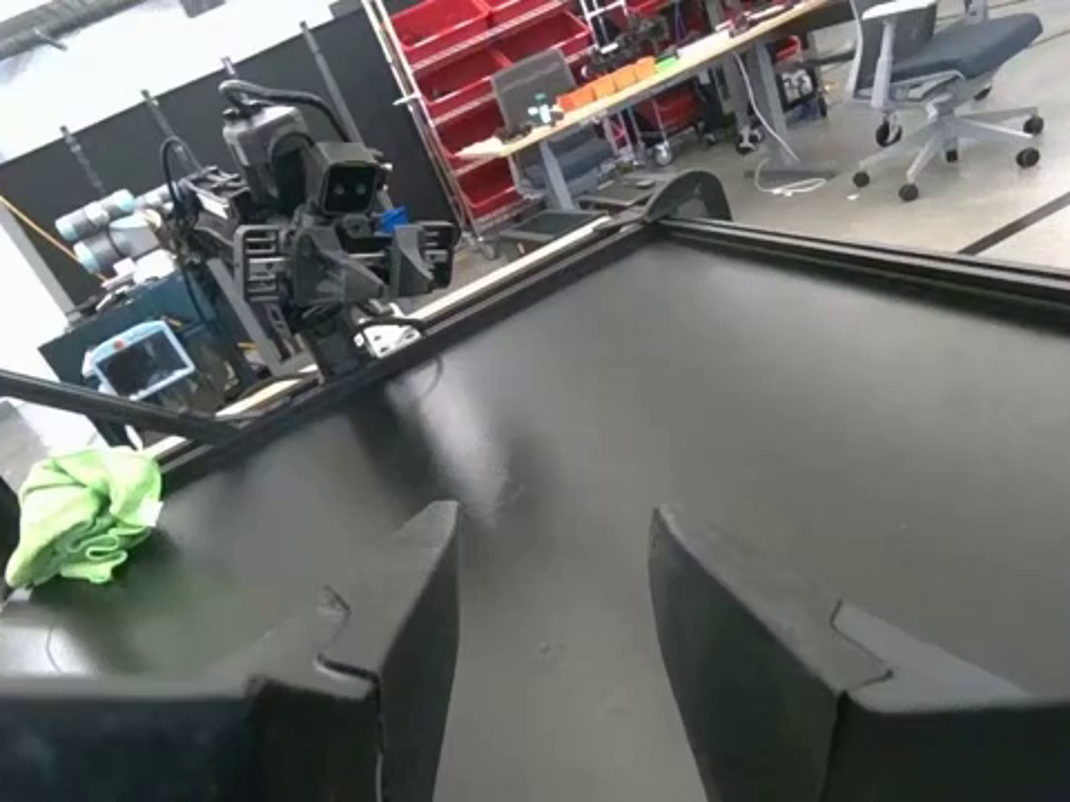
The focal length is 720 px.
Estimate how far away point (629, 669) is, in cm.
31.1
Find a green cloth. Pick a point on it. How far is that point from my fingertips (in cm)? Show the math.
Where the fingertips would meet: at (562, 527), depth ≈ 10.9 cm
Green cloth: at (92, 504), depth ≈ 61.3 cm
Forward = object depth − fingertip depth = 61.3 − 10.9 = 50.4 cm
Right of the fingertips ≈ -35.2 cm
Down from the fingertips ≈ 6.7 cm
Straight-line distance = √(forward² + right² + down²) = √(50.4² + (-35.2)² + 6.7²) = 61.8 cm
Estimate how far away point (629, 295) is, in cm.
70.5
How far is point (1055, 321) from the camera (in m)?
0.40
